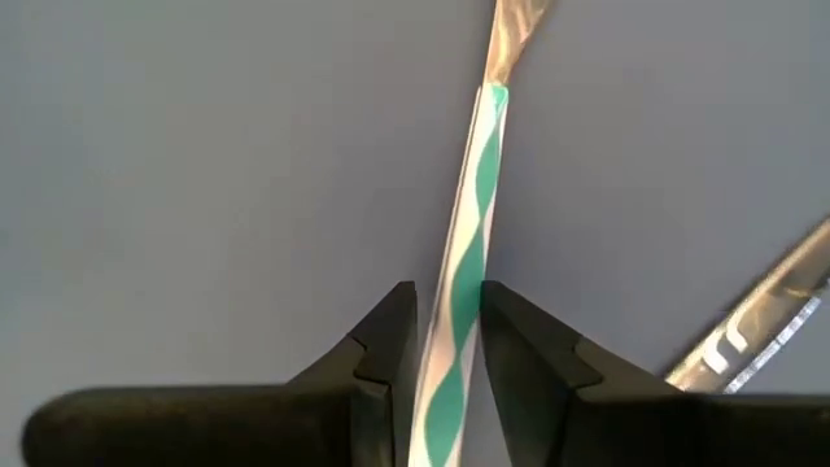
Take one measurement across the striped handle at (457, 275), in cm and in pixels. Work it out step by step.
Actual size ≈ 1.1 cm
Edge pixels: (441, 273), (482, 279)
Apparent size = √((482 − 441)² + (279 − 273)²) = 41 px
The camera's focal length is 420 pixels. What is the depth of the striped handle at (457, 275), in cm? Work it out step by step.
Depth = focal length × actual size ÷ apparent size = 420 × 1.1 ÷ 41 = 11.3 cm
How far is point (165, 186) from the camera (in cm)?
11.3
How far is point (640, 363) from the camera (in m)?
0.114
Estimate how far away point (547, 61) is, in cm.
10.4
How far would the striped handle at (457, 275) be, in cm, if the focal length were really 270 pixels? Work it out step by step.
Depth = focal length × actual size ÷ apparent size = 270 × 1.1 ÷ 41 = 7.2 cm
